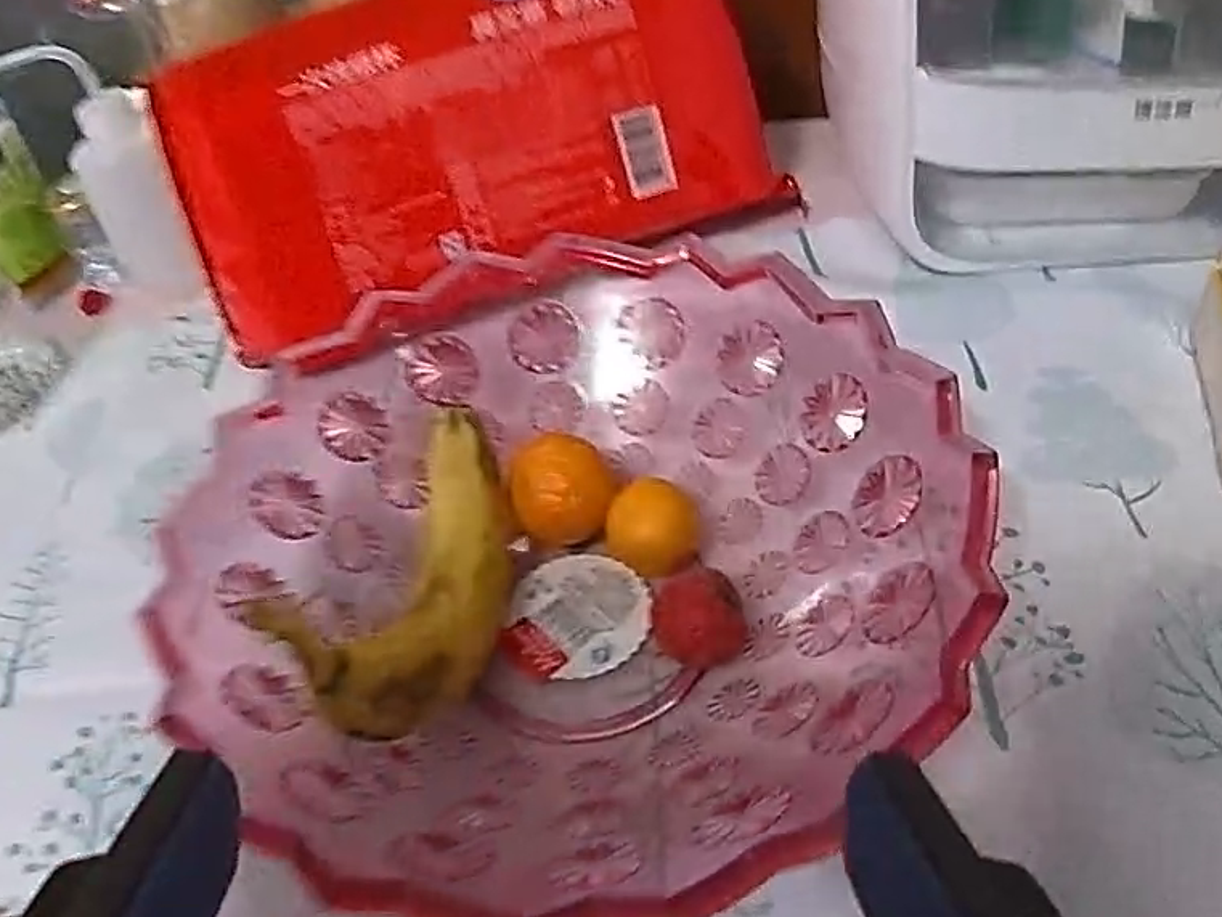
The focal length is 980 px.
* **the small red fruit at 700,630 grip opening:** 31 mm
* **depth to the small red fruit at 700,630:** 309 mm
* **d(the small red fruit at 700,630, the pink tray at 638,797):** 58 mm
